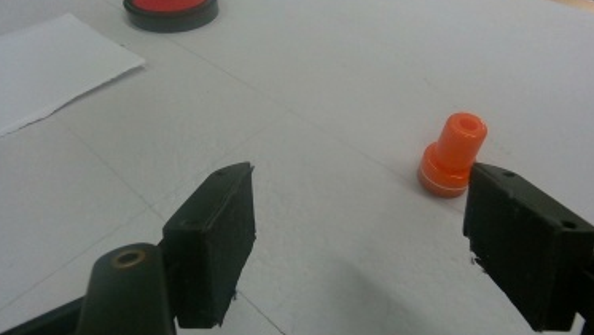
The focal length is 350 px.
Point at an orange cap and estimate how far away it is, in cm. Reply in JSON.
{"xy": [448, 160], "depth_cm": 15.7}
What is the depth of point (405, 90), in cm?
22.5
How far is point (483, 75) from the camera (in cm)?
24.3
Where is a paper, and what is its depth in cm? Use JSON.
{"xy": [56, 59], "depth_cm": 22.5}
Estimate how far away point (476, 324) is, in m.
0.131
